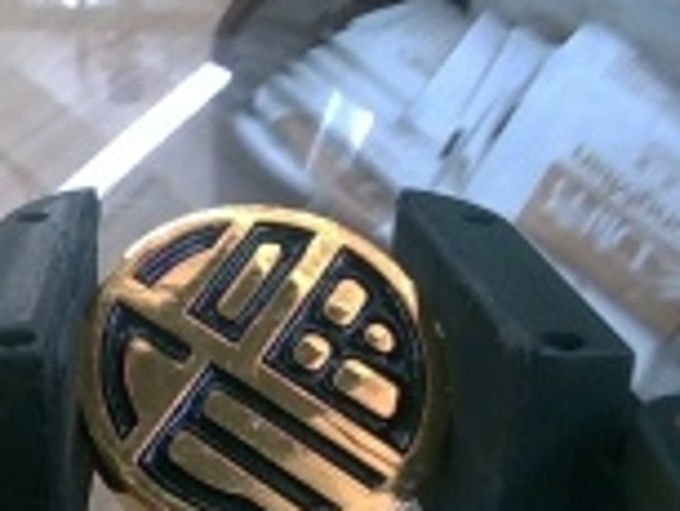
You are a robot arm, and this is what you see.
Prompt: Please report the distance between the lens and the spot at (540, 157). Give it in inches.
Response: 9.2 inches.

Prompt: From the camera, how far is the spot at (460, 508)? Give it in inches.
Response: 3.4 inches.

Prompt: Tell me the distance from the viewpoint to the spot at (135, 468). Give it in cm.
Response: 8.4 centimeters.

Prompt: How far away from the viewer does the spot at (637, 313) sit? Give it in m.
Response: 0.229 meters.

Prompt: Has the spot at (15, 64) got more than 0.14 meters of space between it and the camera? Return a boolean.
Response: True

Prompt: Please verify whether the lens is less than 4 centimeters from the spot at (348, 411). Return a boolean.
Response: False

